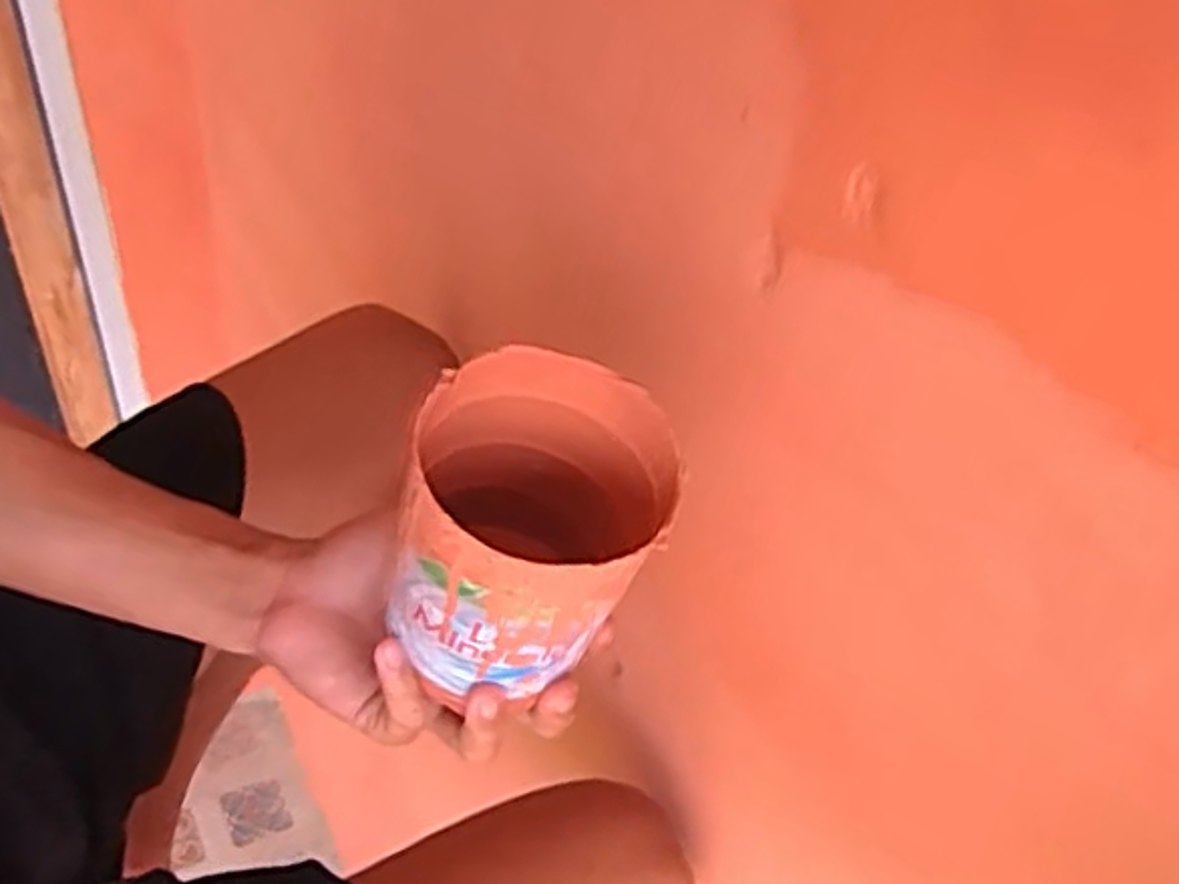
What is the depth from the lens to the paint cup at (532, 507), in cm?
40.1
